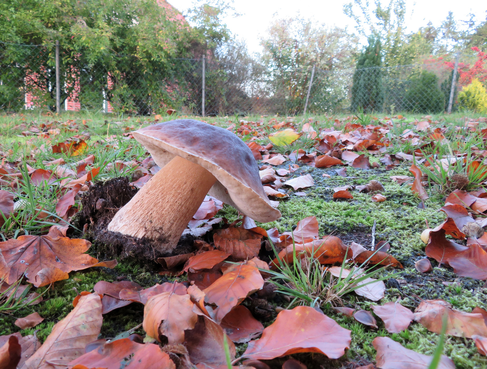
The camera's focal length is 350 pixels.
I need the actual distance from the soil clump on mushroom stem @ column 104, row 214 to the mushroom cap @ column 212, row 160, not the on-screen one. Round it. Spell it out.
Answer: Fifteen centimetres
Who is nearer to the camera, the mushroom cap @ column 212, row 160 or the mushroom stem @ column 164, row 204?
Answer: The mushroom cap
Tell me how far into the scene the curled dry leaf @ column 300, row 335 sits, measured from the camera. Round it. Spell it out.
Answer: Twenty centimetres
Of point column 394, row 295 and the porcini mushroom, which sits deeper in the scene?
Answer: The porcini mushroom
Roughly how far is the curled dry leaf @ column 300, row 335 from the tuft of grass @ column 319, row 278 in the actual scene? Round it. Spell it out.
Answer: Six centimetres
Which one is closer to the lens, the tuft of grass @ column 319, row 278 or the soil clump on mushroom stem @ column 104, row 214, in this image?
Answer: The tuft of grass
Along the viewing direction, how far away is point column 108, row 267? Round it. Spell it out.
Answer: Twenty-nine centimetres
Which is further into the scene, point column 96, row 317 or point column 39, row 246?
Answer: Point column 39, row 246
